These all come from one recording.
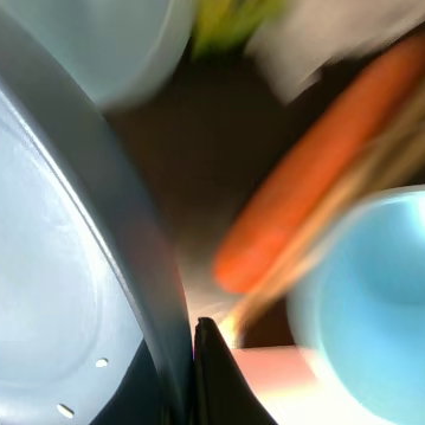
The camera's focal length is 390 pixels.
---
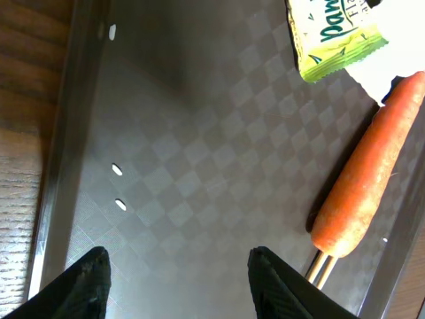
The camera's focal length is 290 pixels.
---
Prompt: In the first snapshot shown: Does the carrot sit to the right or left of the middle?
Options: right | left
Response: right

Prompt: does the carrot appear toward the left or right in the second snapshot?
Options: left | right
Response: right

